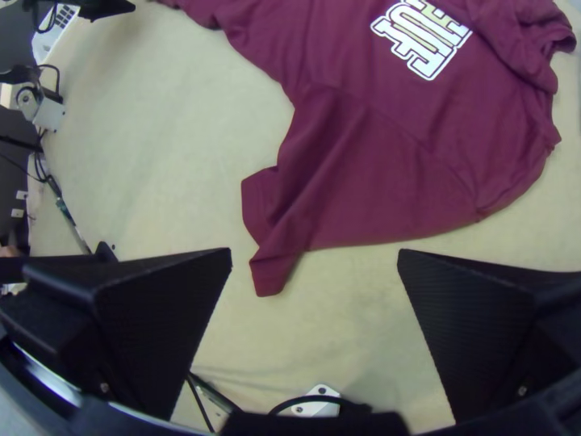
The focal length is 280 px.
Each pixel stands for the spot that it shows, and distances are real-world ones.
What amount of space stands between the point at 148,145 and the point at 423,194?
314mm

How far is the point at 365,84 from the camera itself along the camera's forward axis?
0.240 metres

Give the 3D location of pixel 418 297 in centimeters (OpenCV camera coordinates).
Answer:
(4.6, 3.1, 9.2)

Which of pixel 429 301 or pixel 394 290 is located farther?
pixel 394 290

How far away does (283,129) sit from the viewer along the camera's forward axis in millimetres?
262

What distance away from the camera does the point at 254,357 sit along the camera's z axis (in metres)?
0.266

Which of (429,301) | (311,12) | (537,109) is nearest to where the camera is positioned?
(429,301)

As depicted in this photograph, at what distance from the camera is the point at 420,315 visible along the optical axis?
9.0cm

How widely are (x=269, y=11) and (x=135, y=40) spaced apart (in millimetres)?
241

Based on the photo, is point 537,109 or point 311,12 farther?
point 311,12

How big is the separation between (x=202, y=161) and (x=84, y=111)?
295 mm

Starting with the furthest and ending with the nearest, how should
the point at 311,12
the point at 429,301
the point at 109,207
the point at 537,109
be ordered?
the point at 109,207, the point at 311,12, the point at 537,109, the point at 429,301

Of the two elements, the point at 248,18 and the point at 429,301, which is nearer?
the point at 429,301

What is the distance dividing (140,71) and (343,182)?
1.087 feet

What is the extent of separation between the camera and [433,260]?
80 millimetres

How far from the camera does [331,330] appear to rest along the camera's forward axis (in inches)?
9.76

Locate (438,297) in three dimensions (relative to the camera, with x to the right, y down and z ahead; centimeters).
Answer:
(4.6, 2.7, 7.7)

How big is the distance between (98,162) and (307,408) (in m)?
0.416

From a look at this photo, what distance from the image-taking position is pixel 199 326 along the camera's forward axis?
0.285ft

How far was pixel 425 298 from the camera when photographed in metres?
0.086

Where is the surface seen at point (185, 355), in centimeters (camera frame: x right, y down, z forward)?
(-3.5, 4.5, 7.8)

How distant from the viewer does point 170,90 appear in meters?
0.300

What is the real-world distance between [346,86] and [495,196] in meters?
0.179
